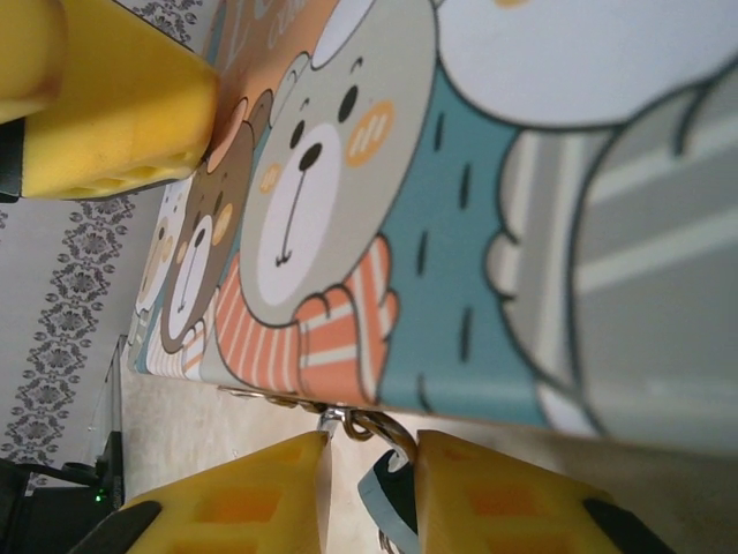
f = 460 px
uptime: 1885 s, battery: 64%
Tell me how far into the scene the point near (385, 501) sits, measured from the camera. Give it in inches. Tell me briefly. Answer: Roughly 3.6in from the viewpoint.
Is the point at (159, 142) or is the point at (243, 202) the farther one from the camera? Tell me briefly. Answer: The more distant is the point at (159, 142).
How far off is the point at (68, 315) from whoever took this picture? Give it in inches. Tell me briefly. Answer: 25.0in from the camera.
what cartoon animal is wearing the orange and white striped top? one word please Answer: bear
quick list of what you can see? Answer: cartoon-printed box, yellow gripper fingers, metal rings, patterned wallpaper
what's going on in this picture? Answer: yellow gripper fingers are close to some metal rings hanging at the edge of a box decorated with cartoon animals.
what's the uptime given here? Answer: the uptime is 1885 s.
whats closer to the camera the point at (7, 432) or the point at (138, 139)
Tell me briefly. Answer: That would be the point at (138, 139).
